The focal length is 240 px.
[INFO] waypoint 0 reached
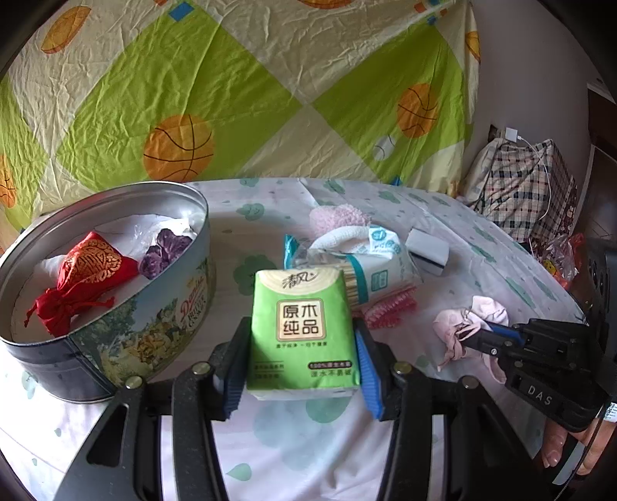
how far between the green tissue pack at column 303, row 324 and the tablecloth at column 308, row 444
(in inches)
3.0
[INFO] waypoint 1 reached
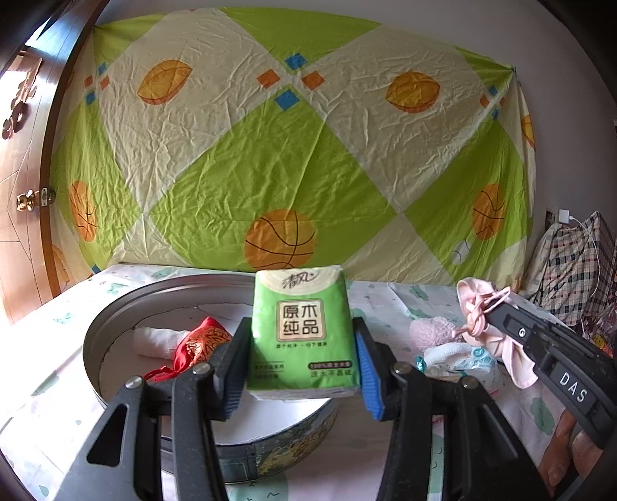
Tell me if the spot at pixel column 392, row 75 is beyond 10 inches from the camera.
yes
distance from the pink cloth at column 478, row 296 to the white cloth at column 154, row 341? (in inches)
11.9
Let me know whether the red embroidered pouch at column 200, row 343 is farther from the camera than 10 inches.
no
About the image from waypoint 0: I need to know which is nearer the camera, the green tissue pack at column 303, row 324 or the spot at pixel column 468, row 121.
green tissue pack at column 303, row 324
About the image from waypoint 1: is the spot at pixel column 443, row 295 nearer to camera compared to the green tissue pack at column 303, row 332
no
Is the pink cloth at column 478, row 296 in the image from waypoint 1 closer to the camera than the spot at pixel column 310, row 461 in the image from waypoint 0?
no
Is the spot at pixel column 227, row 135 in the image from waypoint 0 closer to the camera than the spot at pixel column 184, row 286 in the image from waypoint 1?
no
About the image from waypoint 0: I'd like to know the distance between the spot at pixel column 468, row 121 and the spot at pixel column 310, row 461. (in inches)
30.9
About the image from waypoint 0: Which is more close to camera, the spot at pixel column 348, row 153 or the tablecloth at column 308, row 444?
tablecloth at column 308, row 444
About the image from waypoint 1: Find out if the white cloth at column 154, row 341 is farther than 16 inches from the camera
no
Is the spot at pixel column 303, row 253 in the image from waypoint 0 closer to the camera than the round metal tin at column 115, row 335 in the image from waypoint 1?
yes
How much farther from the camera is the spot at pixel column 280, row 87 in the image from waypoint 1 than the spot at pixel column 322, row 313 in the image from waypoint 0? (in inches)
10.4
